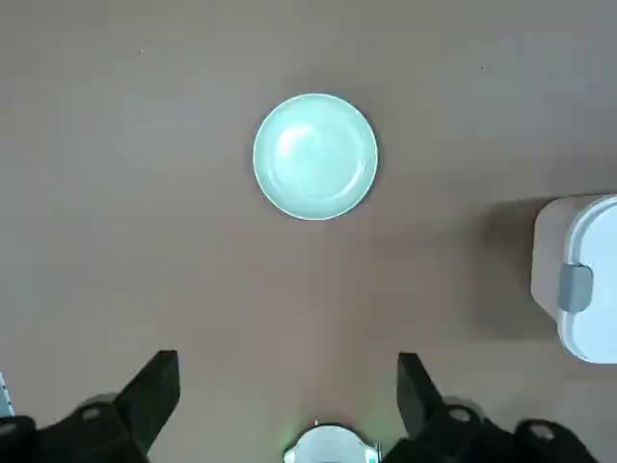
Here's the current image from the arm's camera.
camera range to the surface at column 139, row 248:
27 in
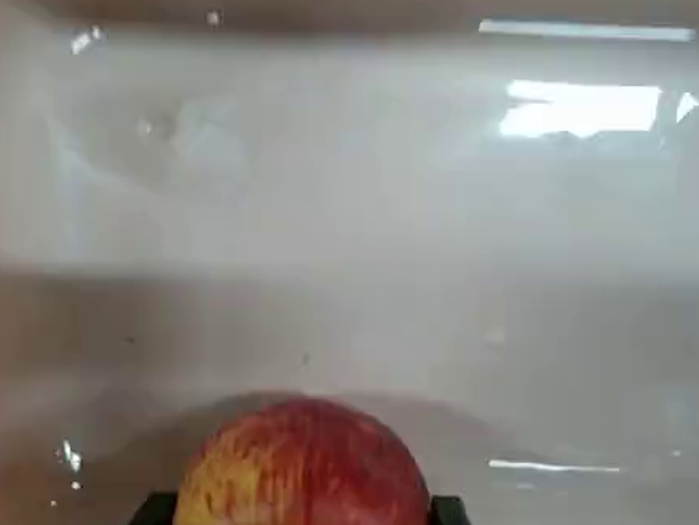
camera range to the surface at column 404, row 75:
7 in
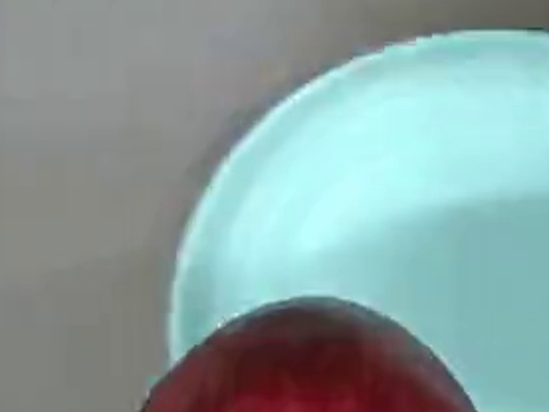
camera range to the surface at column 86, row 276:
11 in
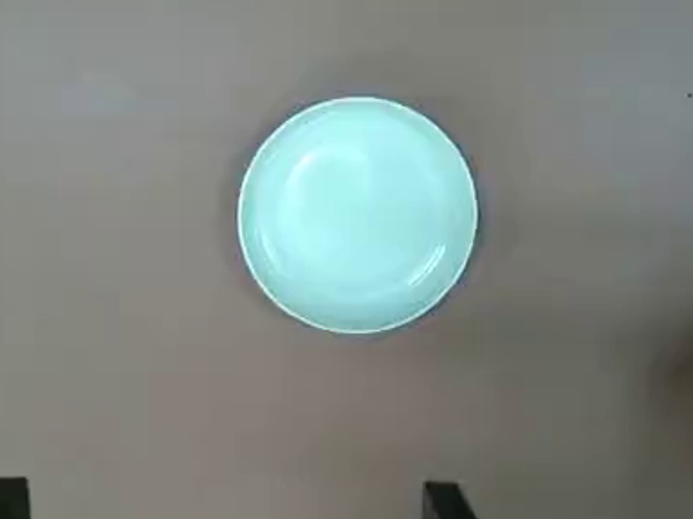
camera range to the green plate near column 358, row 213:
24 in
